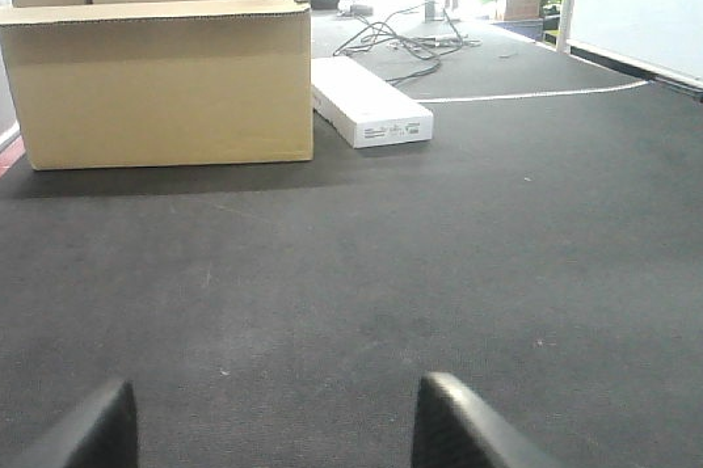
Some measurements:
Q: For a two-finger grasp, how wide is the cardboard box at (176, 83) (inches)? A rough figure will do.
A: 10 in
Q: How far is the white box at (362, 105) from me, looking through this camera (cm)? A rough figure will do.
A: 116 cm
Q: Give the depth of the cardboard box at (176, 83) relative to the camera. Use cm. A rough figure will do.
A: 97 cm
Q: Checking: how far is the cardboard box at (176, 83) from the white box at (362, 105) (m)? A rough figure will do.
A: 0.36 m
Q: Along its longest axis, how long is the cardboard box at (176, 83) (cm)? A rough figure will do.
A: 45 cm
